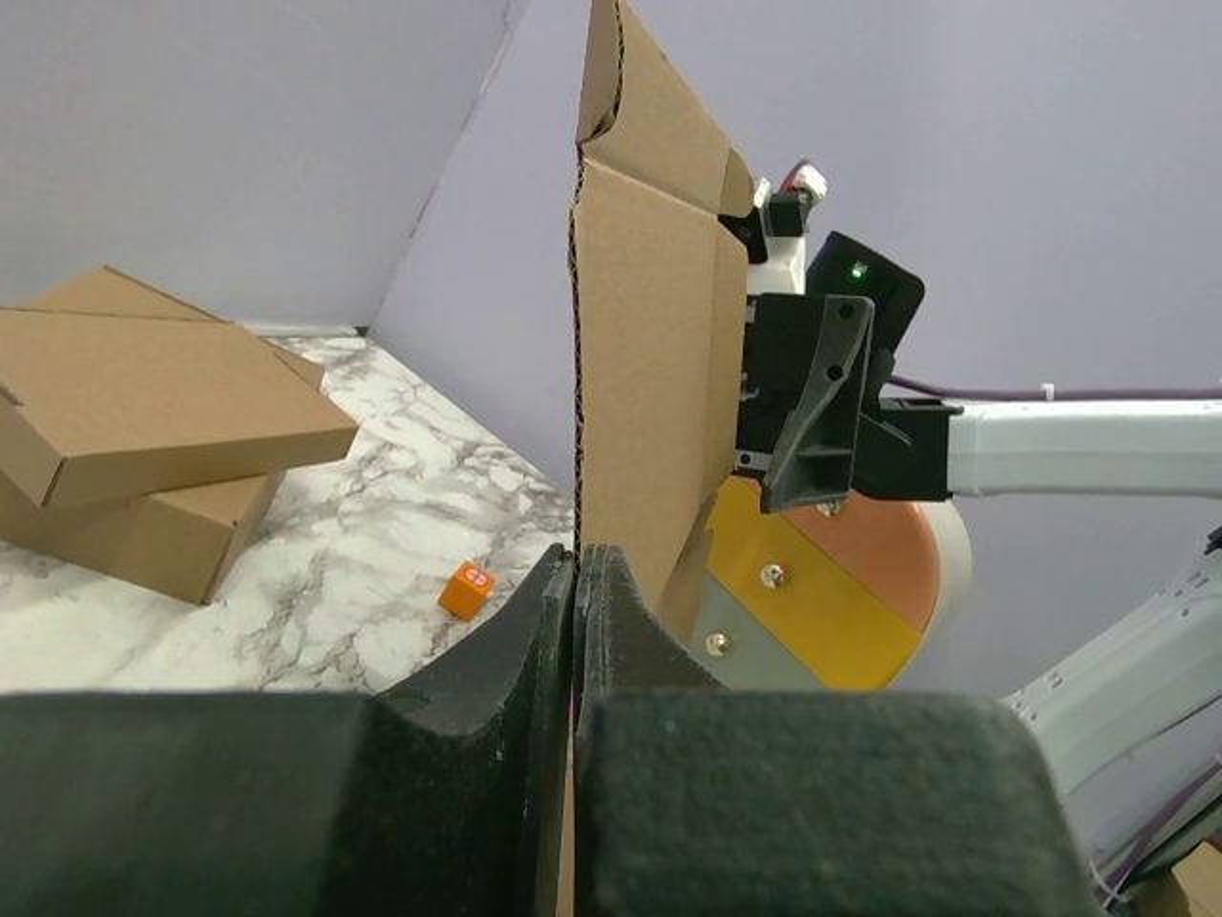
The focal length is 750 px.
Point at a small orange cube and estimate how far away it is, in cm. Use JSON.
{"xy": [468, 587], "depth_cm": 55.7}
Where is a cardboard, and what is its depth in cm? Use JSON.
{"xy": [121, 402], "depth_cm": 39.7}
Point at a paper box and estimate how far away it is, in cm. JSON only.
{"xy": [172, 543], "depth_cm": 41.5}
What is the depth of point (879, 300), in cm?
41.2
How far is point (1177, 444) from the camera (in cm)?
41.4
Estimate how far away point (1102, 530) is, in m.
0.729
